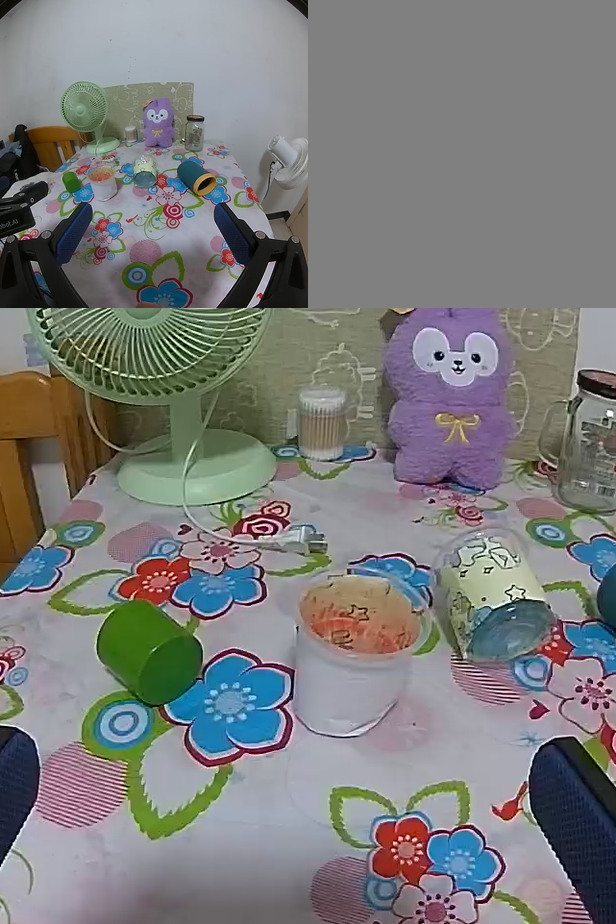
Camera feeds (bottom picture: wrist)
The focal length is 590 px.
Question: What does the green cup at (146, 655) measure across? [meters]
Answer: Approximately 0.066 m.

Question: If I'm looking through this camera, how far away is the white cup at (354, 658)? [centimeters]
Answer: Approximately 28.9 cm.

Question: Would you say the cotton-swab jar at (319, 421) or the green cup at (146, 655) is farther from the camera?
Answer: The cotton-swab jar.

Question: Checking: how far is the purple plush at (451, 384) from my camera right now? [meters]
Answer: Approximately 0.567 m.

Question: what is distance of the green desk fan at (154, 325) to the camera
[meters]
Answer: Approximately 0.449 m.

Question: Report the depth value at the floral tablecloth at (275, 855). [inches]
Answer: Approximately 10.5 in.

